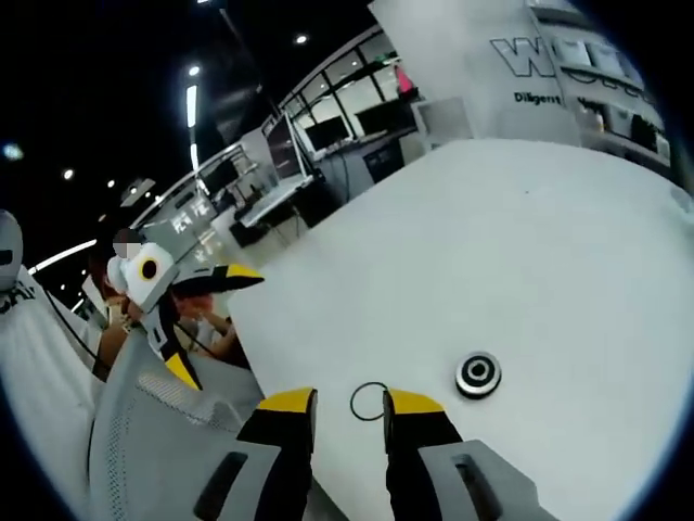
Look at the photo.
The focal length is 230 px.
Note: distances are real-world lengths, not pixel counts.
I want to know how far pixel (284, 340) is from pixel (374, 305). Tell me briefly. Close to 5.7 inches.
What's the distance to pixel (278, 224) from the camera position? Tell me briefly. Estimated at 151.1 inches.
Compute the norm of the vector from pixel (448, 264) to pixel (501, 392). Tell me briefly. My estimate is 7.8 inches.
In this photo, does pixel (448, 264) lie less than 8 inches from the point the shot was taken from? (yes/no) No.
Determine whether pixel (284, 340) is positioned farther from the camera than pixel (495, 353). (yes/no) Yes.
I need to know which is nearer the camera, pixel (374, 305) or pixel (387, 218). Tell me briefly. Pixel (374, 305).
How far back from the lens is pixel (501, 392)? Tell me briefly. Approximately 6.1 inches.
